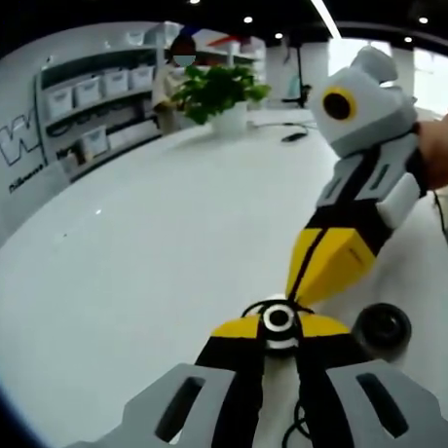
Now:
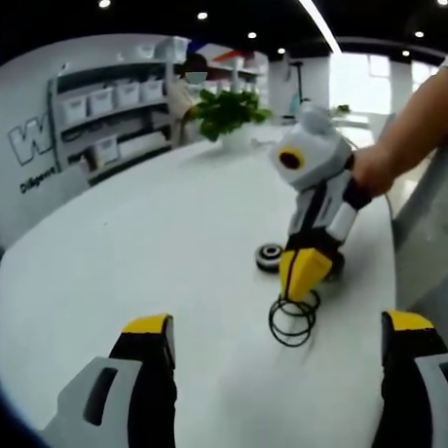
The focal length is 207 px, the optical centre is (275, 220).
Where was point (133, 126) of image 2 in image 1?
[123, 115]
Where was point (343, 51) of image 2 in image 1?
[343, 36]
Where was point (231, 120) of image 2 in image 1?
[221, 98]
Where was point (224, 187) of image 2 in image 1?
[209, 181]
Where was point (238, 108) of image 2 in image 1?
[230, 85]
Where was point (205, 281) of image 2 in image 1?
[168, 362]
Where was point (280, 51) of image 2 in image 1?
[278, 36]
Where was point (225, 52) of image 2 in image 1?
[220, 37]
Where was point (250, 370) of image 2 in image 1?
out of view
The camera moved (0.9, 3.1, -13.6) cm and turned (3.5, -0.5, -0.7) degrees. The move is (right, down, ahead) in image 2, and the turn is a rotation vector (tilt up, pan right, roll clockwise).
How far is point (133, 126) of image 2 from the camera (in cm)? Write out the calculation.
Match in image 1: (123, 115)
Lens distortion: too large to triangulate
Depth by eye ≈ 197.5 cm
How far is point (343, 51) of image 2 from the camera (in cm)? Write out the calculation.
Match in image 1: (343, 36)
Lens distortion: too large to triangulate
Depth by eye ≈ 346.1 cm
